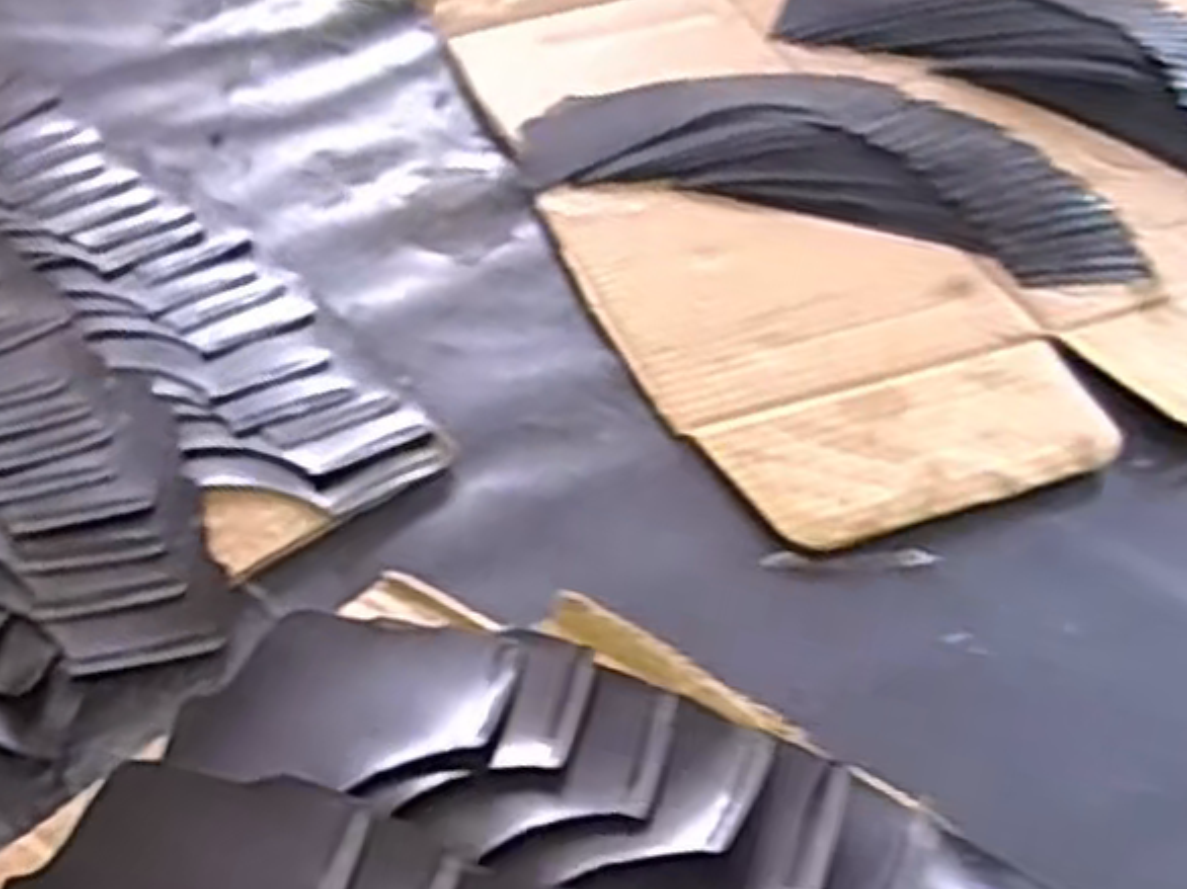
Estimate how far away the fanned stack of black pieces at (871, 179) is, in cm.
64.6
